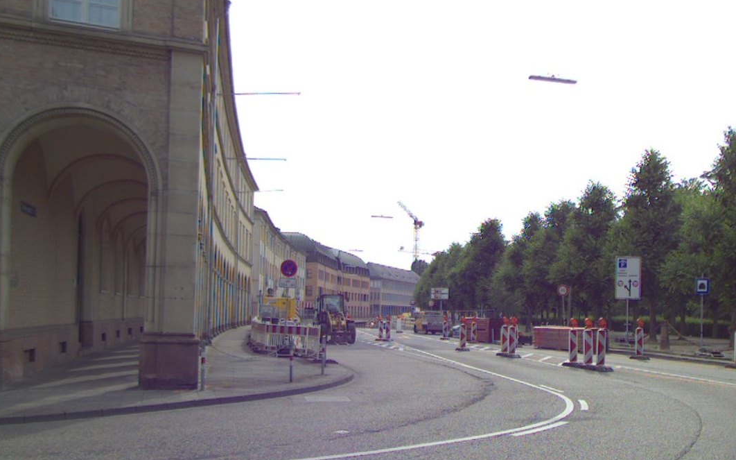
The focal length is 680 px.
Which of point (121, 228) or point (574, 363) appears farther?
point (121, 228)

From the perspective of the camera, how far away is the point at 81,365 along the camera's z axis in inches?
589

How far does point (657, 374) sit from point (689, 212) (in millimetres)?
19245

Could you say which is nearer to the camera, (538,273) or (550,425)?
(550,425)

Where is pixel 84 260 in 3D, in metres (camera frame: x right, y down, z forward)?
(-8.47, 0.92, 20.91)

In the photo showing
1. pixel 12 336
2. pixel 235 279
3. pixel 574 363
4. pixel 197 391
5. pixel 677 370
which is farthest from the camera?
pixel 235 279

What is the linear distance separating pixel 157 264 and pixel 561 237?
39.0 m

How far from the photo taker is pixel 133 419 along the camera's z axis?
9.11 metres

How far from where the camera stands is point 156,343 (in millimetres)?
12141

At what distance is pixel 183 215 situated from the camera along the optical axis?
41.1ft

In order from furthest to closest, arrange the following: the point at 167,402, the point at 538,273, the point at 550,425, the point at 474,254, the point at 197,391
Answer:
the point at 474,254 > the point at 538,273 > the point at 197,391 > the point at 167,402 > the point at 550,425

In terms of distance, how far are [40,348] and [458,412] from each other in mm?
9742

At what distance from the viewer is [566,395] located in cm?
1230

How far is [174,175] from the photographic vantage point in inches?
495

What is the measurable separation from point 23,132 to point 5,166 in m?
0.64

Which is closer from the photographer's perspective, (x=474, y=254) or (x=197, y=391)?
(x=197, y=391)

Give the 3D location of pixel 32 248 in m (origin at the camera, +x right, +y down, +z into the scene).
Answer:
(-6.90, 0.41, 14.43)

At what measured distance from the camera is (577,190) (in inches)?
1894

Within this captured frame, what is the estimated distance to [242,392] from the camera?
1189cm

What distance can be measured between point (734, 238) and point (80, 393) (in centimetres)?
3078

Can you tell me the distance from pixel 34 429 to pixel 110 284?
1755cm

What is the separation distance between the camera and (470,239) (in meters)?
76.1

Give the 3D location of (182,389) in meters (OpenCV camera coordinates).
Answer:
(-3.15, 2.62, 11.56)
